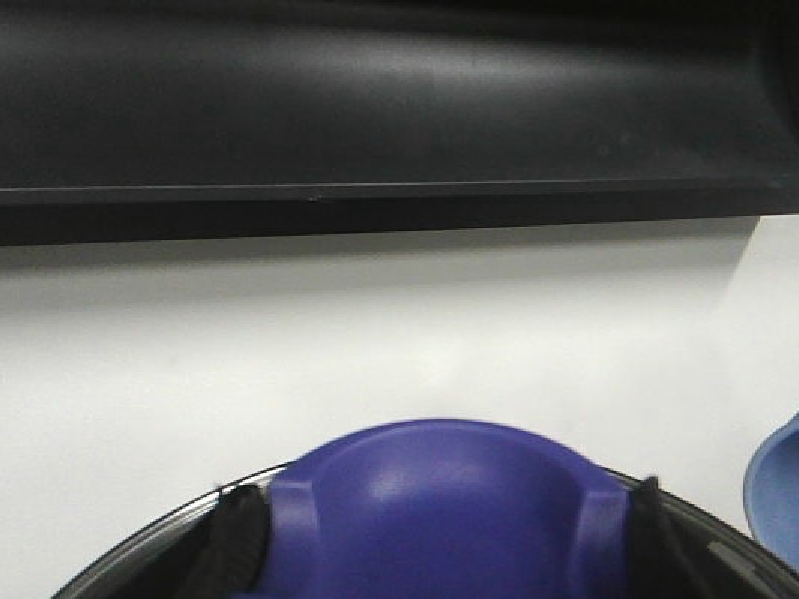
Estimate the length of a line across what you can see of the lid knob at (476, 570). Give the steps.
Physical size ≈ 5.1 cm
Opposite edges: (263, 570), (625, 570)
Size in pixels = 625 − 263 = 362 px
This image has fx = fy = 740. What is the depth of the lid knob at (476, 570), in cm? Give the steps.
Depth = focal length × physical size / size in pixels = 740 × 5.1 / 362 = 10.4 cm
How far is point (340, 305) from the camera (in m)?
0.40
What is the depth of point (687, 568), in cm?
8.9
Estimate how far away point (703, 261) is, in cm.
48.4
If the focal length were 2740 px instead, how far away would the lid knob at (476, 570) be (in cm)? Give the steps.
Depth = focal length × physical size / size in pixels = 2740 × 5.1 / 362 = 38.6 cm
